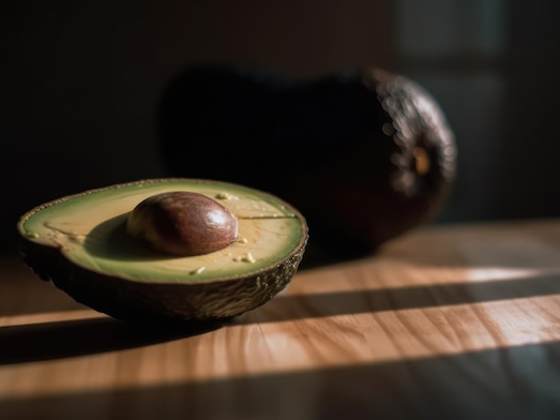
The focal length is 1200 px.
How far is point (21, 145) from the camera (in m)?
0.565
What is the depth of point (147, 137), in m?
0.578
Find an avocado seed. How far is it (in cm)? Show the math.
Location: (182, 223)
Endpoints: (127, 219), (237, 228)
Size in the image = √((237 - 127)² + (228 - 219)²) = 110 px
Physical size ≈ 3.5 cm
Depth = focal length · physical size / size in the image = 1200 · 3.5 / 110 = 38.2 cm
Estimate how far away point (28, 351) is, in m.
0.380
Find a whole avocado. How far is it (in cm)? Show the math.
Location: (315, 146)
Endpoints: (159, 107), (452, 180)
Size in the image = √((452 - 159)² + (180 - 107)²) = 302 px
Physical size ≈ 12.6 cm
Depth = focal length · physical size / size in the image = 1200 · 12.6 / 302 = 50.1 cm
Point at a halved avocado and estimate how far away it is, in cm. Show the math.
Location: (152, 274)
Endpoints: (21, 249), (302, 255)
Size in the image = √((302 - 21)² + (255 - 249)²) = 281 px
Physical size ≈ 8.8 cm
Depth = focal length · physical size / size in the image = 1200 · 8.8 / 281 = 37.6 cm
